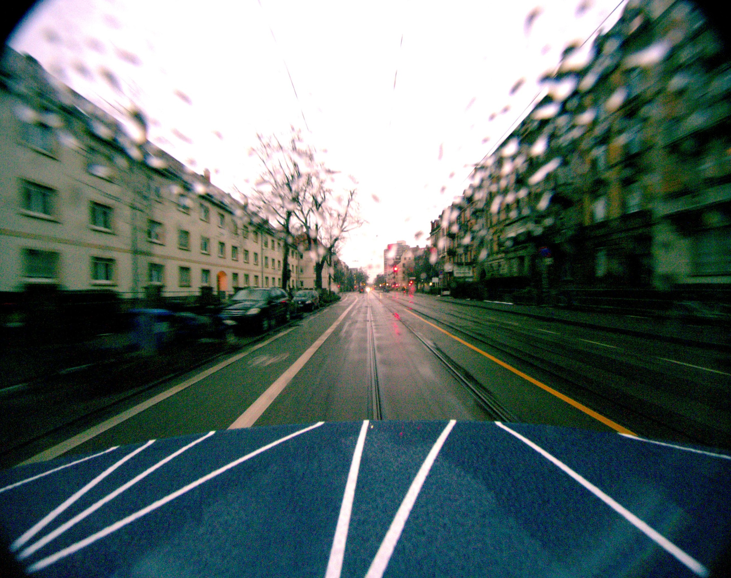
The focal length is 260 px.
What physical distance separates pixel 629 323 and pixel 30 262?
2507cm

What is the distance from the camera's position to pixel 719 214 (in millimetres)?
12415

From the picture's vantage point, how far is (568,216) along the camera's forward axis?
22020 mm

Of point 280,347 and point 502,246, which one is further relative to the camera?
point 502,246

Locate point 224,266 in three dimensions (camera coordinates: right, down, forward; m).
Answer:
(-14.70, -2.64, 26.45)

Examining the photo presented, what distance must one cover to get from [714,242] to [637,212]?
426 centimetres

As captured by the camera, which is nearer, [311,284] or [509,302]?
[509,302]

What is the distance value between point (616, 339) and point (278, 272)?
4130 centimetres

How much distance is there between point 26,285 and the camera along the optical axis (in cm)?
1111

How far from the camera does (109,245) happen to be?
14.7m

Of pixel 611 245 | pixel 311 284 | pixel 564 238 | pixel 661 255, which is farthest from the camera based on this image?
pixel 311 284

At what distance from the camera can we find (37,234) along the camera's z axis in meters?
11.6

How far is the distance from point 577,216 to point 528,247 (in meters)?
4.30

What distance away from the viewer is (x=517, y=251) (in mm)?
26096

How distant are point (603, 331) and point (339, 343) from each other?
31.1 ft

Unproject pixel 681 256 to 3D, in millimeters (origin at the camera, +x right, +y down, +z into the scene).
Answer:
(17124, -1917, 13991)

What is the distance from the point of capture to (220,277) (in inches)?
1054

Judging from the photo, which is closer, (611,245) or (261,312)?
(261,312)

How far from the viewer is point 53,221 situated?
12.1 m

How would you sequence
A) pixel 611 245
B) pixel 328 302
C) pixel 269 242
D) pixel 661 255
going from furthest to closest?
pixel 269 242, pixel 328 302, pixel 611 245, pixel 661 255

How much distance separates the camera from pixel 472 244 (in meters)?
42.4

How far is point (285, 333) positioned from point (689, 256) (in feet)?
68.9

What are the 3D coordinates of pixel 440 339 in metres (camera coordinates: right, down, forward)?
(2.29, 1.47, 7.94)
